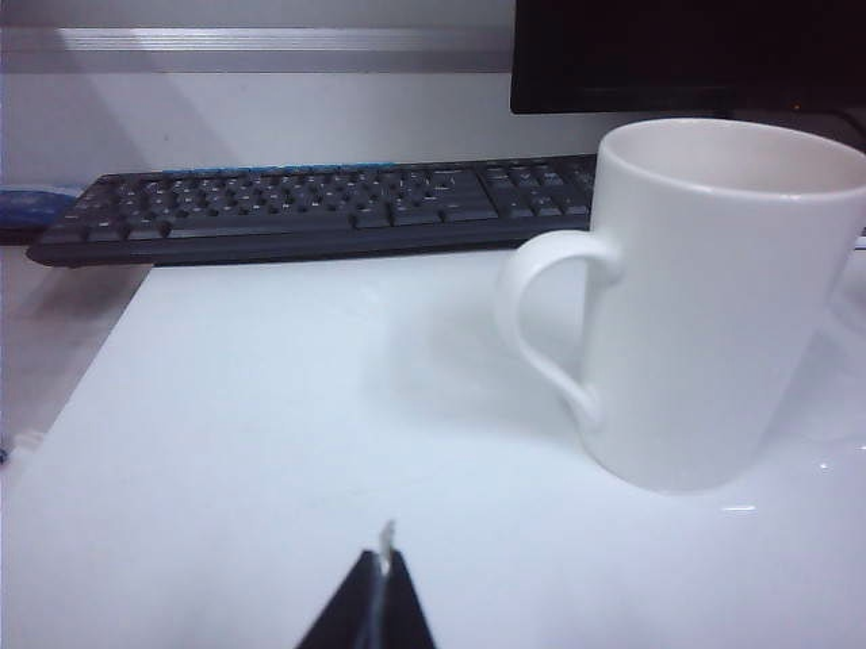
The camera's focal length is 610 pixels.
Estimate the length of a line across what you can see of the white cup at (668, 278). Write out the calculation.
True span ~ 13.8 cm
Edge pixels: (587, 447), (743, 123)
Span in the image = sqrt((743 - 587)**2 + (447 - 123)**2) = 360 px
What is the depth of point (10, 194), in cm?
55.6
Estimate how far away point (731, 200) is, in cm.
16.9
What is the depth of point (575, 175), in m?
0.468
